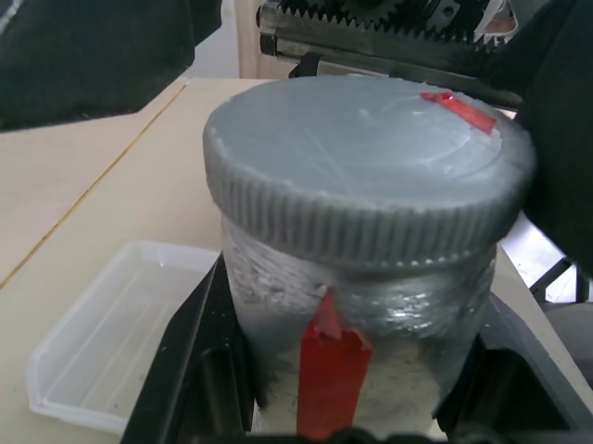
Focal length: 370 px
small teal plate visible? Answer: No.
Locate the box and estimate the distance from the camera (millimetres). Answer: (111, 342), 217 millimetres
